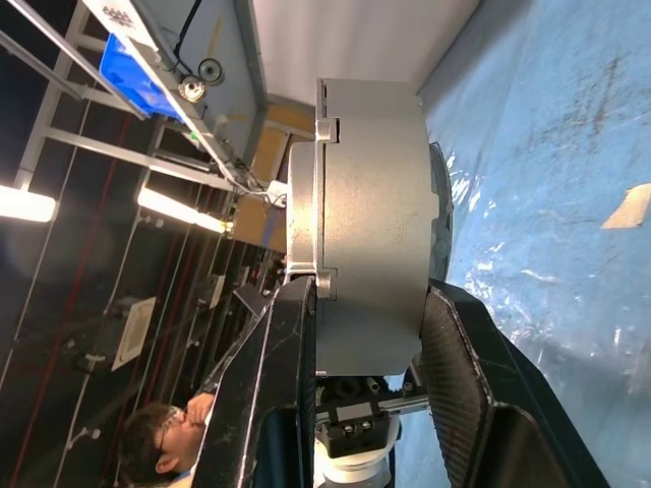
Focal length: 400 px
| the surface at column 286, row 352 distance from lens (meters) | 0.069 |
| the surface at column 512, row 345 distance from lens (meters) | 0.071 |
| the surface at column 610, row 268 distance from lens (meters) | 0.235 |
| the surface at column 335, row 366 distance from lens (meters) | 0.108 |
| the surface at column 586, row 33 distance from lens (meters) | 0.348 |
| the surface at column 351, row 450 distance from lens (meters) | 0.259 |
